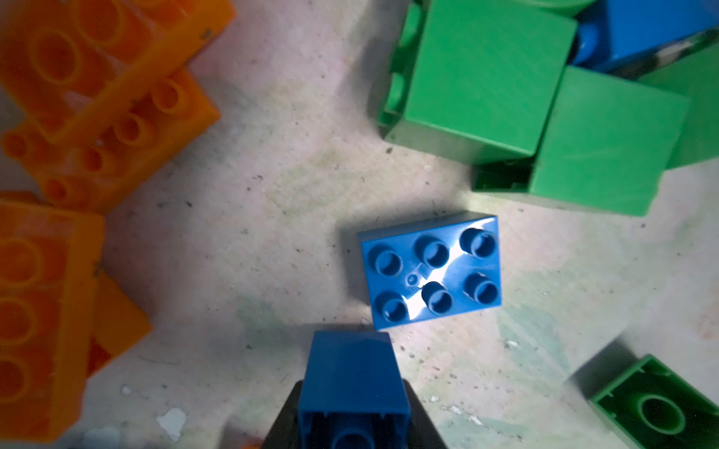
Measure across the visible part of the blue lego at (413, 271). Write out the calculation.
Actual span ~ 4.6 cm
Opposite edges: (367, 281), (499, 255)
Span in pixels = sqrt((499 - 367)**2 + (281 - 255)**2) = 135 px
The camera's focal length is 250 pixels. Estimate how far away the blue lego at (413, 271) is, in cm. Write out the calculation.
Distance from the camera = focal length * actual span / span in pixels = 250 * 4.6 / 135 = 8.5 cm
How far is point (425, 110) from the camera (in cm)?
6.4
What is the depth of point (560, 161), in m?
0.069
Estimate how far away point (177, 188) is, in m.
0.094
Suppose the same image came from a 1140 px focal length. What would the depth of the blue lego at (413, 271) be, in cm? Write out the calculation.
Distance from the camera = focal length * actual span / span in pixels = 1140 * 4.6 / 135 = 38.8 cm
